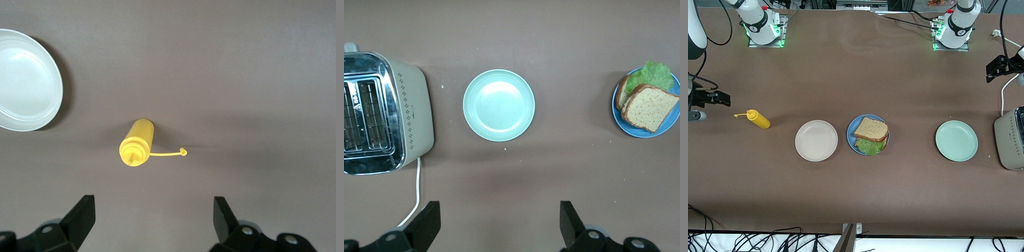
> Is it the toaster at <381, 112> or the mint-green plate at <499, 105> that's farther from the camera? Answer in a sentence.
The mint-green plate is more distant.
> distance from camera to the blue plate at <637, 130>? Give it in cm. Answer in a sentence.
The camera is 58.4 cm from the blue plate at <637, 130>.
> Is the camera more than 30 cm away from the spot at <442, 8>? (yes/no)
Yes.
